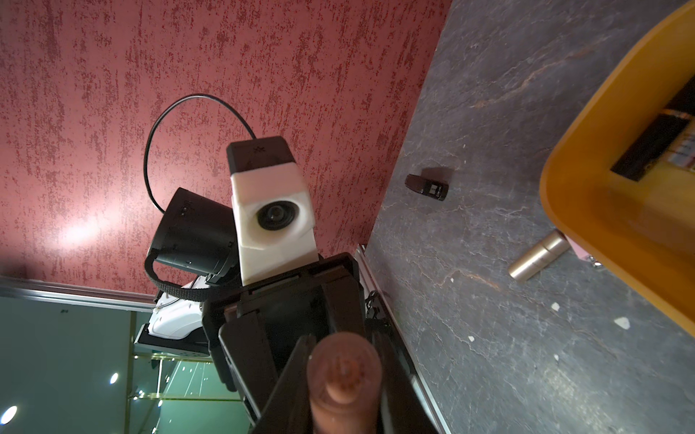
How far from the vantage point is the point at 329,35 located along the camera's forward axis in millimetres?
589

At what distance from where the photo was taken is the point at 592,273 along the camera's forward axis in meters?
0.223

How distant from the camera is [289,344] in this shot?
0.152 m

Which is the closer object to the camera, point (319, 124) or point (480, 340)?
point (480, 340)

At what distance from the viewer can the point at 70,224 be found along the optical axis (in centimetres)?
61.9

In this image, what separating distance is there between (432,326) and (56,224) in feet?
2.977

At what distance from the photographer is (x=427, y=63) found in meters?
0.656

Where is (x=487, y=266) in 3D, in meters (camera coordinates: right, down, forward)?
(0.196, 0.069, 0.328)

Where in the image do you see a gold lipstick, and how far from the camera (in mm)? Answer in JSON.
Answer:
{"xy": [539, 255], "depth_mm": 252}

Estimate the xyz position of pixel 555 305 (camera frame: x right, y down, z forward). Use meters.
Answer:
(0.214, 0.088, 0.245)

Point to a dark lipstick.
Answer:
[654,143]

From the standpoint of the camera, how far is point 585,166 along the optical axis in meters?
0.215

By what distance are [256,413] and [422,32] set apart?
77.1 cm

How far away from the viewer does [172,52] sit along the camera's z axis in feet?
1.781

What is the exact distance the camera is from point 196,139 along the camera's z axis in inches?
23.99

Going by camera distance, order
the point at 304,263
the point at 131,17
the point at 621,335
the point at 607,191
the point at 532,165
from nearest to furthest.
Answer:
the point at 304,263 < the point at 621,335 < the point at 607,191 < the point at 532,165 < the point at 131,17

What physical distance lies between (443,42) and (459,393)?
2.084 feet

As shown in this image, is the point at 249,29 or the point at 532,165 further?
the point at 249,29

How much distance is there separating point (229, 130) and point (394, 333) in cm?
58.9
